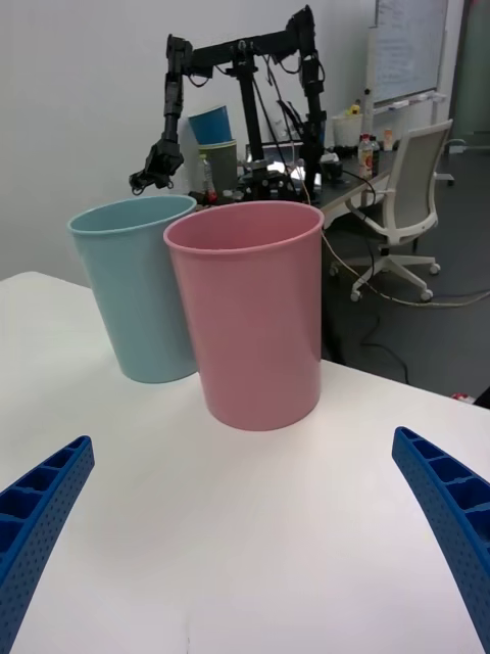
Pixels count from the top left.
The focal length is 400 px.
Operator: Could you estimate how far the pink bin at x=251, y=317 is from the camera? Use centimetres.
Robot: Approx. 38.0 cm.
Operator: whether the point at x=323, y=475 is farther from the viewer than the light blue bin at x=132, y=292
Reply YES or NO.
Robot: NO.
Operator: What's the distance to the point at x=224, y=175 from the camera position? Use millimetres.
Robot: Approx. 2026 mm.
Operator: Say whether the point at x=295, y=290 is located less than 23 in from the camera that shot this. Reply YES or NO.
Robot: YES.
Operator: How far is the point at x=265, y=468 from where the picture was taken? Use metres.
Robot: Approx. 0.416 m.
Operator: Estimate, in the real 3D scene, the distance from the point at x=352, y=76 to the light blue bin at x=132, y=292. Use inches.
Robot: Approx. 137.5 in.
